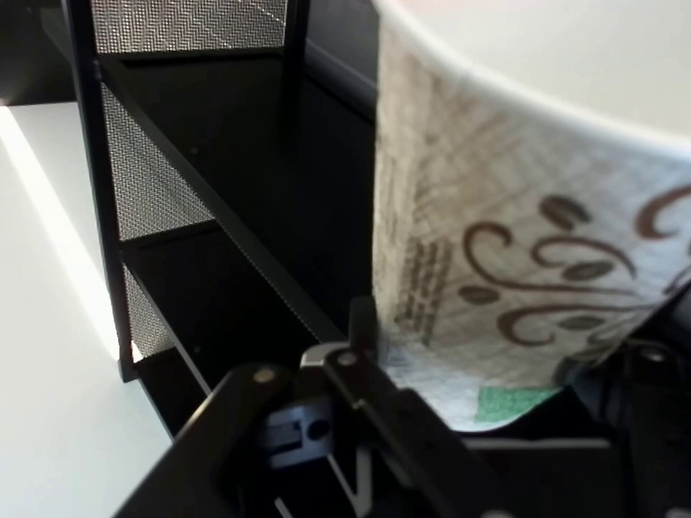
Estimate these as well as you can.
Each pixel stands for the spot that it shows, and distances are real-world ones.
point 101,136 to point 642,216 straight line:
0.739 metres
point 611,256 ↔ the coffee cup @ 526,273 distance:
0.014 metres
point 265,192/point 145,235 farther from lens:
point 145,235
